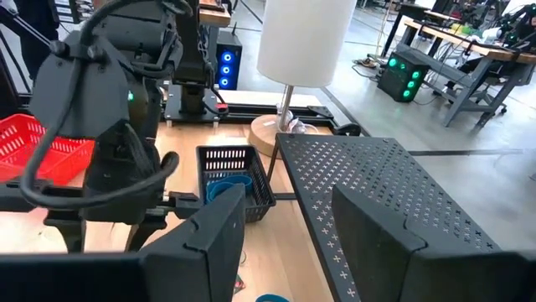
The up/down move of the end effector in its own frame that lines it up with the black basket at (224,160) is 14.8 cm down.
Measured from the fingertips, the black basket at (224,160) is 42.3 cm away.
